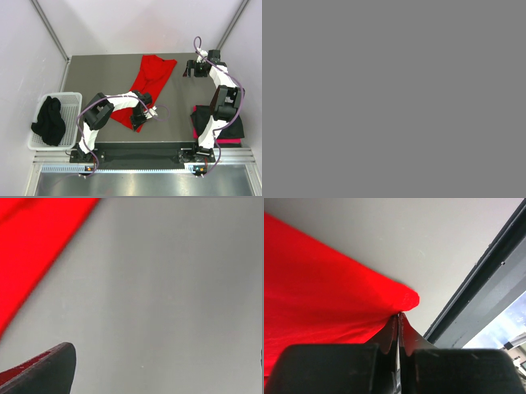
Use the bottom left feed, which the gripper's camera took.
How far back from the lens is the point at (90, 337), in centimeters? 28.4
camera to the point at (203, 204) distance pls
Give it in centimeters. 23.2
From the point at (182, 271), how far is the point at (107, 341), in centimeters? 9.1
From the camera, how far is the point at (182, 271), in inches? 9.6
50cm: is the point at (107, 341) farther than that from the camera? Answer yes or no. no
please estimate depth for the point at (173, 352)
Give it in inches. 10.0
